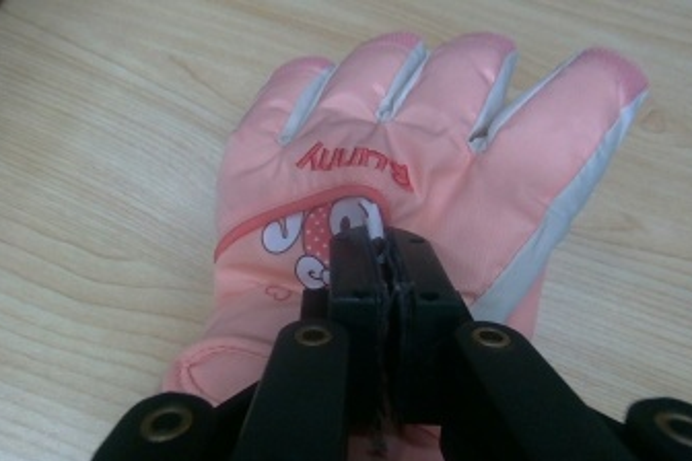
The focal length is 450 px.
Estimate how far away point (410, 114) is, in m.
0.15
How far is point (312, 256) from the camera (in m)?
0.13
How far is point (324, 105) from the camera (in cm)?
15.9
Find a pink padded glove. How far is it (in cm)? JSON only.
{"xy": [384, 138], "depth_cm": 14.4}
